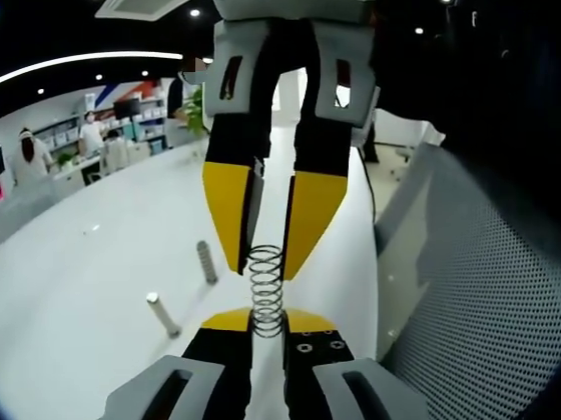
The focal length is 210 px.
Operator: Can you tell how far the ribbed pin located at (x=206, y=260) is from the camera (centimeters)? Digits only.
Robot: 23.0
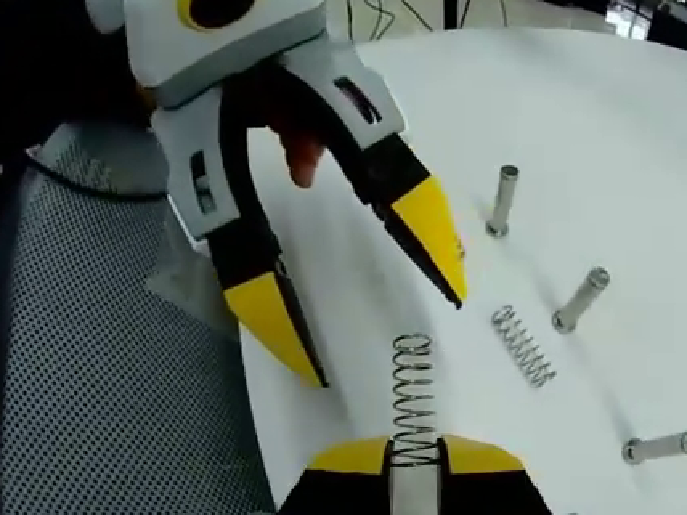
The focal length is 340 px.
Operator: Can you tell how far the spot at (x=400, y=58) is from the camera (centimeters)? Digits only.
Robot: 43.1
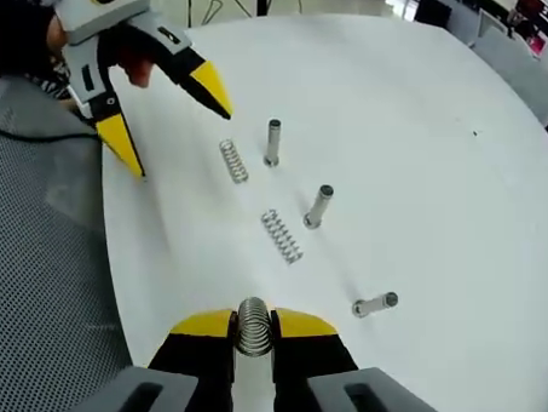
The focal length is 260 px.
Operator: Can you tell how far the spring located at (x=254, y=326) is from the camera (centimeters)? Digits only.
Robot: 11.3
